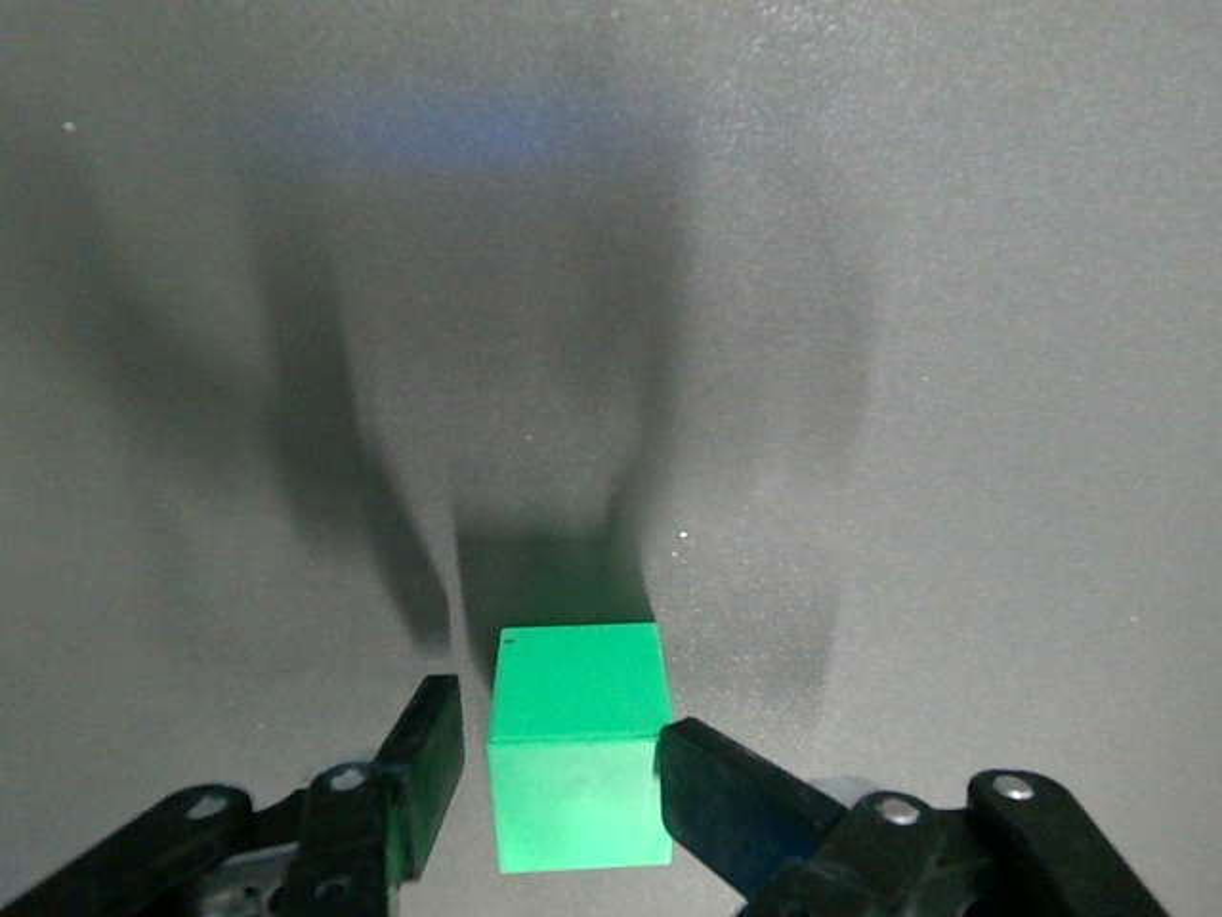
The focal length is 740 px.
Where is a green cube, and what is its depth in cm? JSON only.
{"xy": [579, 696], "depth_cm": 14.0}
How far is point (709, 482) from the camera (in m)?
0.15
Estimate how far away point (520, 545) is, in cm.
15.4
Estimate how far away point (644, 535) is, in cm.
15.5
